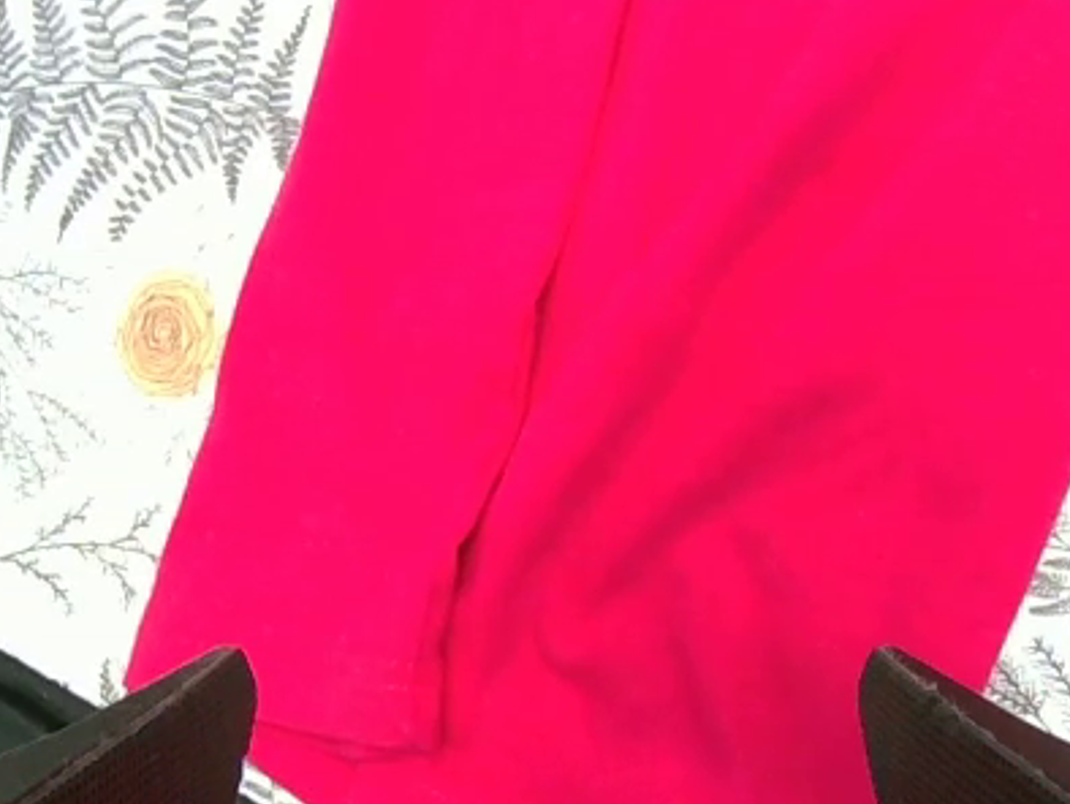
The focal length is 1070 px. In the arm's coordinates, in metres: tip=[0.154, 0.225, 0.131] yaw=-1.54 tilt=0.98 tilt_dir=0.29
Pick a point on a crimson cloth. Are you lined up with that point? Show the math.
Crimson cloth: pixel (715, 253)
Spot straight below the gripper: (731, 647)
Gap right in the image ≈ -0.001 m
Gap up in the image ≈ 0.093 m
Image right, in the arm's axes = (cos(yaw), sin(yaw)) = (cos(-1.54), sin(-1.54)) = (0.031, -1.000)
Image up, in the arm's axes = (-sin(yaw), cos(yaw)) = (1.000, 0.031)
Move = gap right × image right + gap up × image up = -0.001 × (0.031, -1.000) + 0.093 × (1.000, 0.031) = (0.093, 0.004) m
New position = tip + move = (0.154, 0.225) + (0.093, 0.004) = (0.247, 0.229) m
Length of the move = √(0.093² + 0.004²) = 0.093 m
Lined up (within 0.02 m)? 0.093 ≥ 0.02, so no
